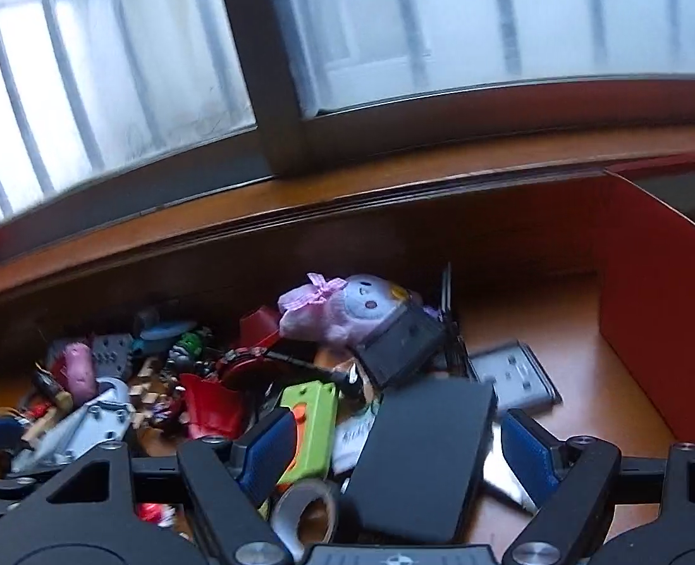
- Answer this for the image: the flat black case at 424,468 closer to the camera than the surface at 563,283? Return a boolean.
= true
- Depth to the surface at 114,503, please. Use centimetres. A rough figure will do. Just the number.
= 6
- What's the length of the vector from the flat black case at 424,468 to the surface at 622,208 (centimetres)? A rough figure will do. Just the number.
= 18
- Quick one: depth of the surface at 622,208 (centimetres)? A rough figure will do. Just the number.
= 24
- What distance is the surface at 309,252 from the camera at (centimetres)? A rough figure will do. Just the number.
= 38
